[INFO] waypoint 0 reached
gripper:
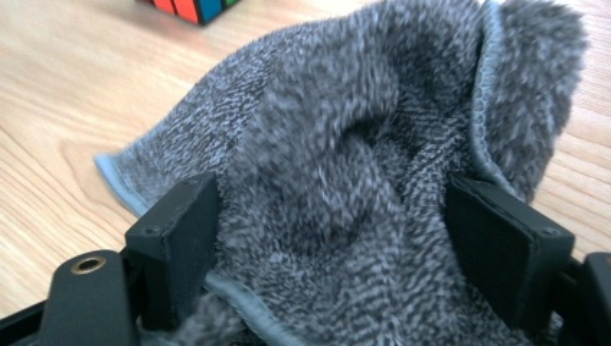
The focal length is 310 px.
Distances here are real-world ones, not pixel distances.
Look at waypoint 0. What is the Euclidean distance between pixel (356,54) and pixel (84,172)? 114 millimetres
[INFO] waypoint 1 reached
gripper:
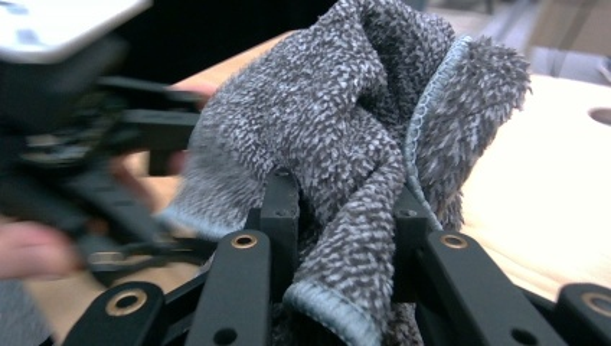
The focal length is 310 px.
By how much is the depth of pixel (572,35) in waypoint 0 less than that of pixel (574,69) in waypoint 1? 1169 millimetres
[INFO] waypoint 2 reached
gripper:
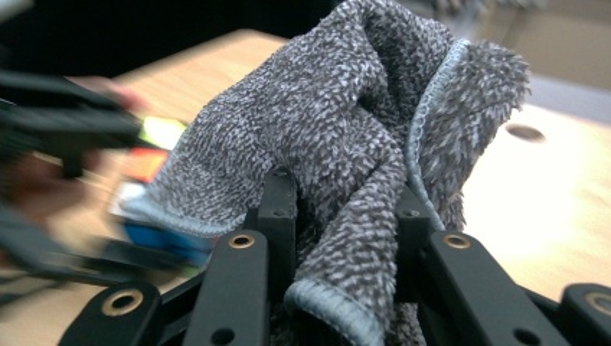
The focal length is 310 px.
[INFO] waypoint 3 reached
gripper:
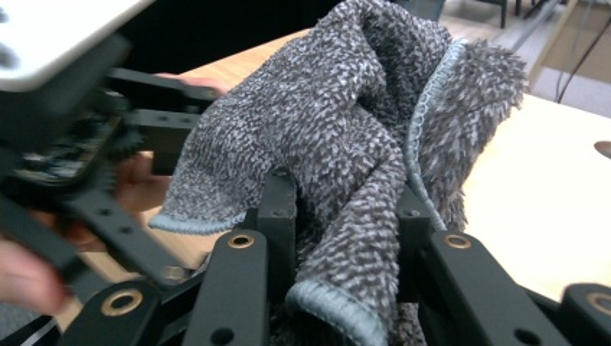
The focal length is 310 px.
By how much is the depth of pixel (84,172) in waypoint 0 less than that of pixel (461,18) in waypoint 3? 2514 millimetres
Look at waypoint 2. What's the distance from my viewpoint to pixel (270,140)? 93 millimetres
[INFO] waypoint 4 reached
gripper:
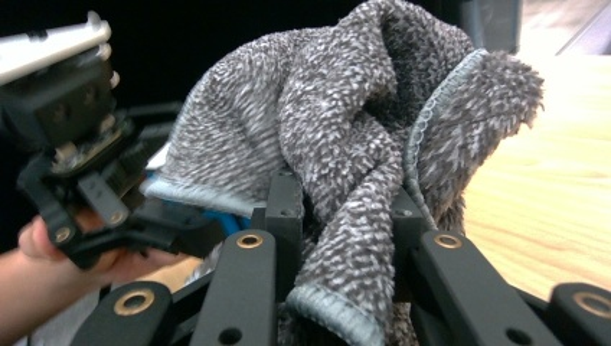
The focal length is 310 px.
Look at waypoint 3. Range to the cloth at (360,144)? 82 millimetres
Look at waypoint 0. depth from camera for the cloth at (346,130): 81 millimetres
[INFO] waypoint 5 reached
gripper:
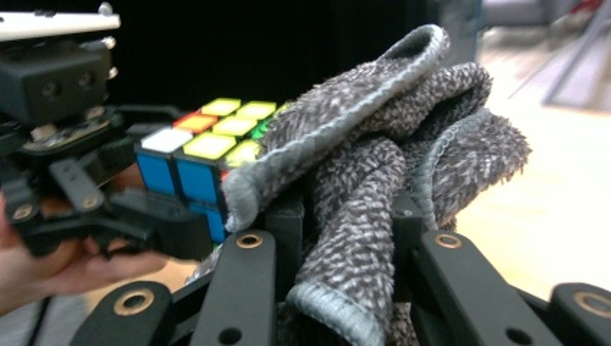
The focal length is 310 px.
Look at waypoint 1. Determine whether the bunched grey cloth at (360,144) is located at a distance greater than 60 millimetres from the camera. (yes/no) Yes
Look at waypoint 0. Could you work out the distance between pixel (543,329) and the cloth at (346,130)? 61 millimetres
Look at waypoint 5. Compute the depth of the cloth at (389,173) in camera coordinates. 81 millimetres
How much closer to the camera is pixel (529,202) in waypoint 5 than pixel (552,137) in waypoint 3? 84 millimetres
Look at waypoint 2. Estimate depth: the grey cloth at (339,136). 82 millimetres
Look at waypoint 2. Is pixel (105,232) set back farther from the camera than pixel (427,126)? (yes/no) Yes
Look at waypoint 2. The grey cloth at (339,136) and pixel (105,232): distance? 272 millimetres
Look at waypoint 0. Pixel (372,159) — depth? 83 millimetres
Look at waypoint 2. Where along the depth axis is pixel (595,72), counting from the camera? 1188 millimetres
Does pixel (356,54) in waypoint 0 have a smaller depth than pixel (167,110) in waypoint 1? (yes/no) Yes
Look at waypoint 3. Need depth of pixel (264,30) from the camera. 1259 millimetres
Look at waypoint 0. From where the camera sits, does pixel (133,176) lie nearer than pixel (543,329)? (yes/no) No
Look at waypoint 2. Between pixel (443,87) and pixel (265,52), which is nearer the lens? Pixel (443,87)
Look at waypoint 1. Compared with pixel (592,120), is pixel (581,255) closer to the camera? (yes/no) Yes
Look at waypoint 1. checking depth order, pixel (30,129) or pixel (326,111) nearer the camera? Pixel (326,111)
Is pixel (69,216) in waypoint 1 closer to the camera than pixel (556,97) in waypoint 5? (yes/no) Yes
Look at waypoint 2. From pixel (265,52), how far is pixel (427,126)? 566 millimetres
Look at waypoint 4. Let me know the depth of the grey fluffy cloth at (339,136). 82 millimetres
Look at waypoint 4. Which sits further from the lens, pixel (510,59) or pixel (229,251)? Pixel (510,59)
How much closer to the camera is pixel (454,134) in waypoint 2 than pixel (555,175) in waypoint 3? 257 millimetres
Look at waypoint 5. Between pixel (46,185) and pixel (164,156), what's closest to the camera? Pixel (164,156)
